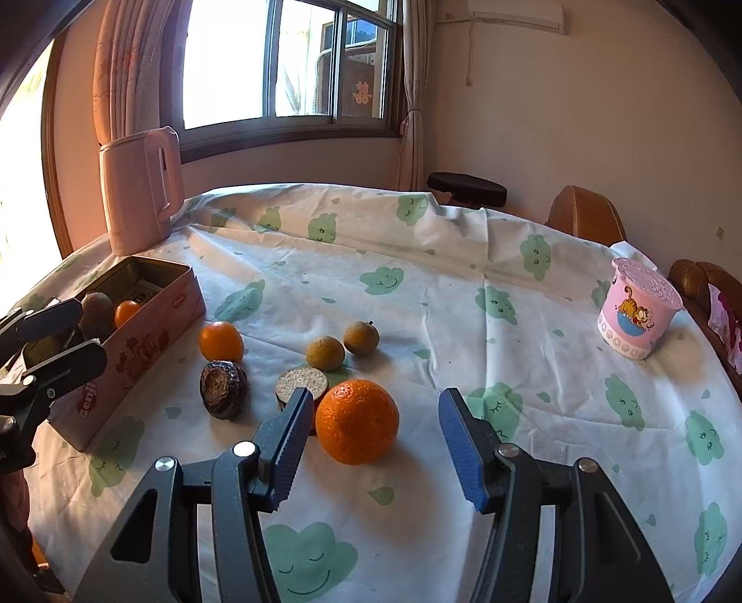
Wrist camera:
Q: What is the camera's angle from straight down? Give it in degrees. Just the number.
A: 55
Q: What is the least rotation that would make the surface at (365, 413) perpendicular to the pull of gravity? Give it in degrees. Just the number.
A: 30
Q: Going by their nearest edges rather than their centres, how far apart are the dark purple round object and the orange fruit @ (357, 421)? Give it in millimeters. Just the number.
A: 51
